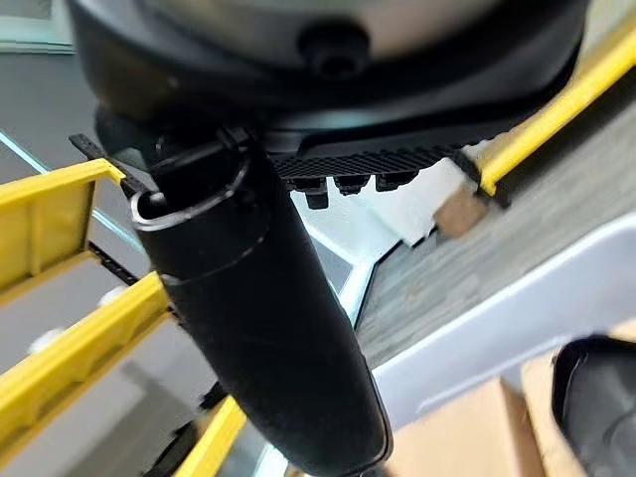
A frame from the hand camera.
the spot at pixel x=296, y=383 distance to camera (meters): 0.063
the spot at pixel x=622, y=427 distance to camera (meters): 0.240
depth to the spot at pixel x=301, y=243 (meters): 0.061
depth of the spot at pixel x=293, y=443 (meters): 0.069
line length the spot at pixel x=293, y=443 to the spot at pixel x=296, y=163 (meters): 0.065
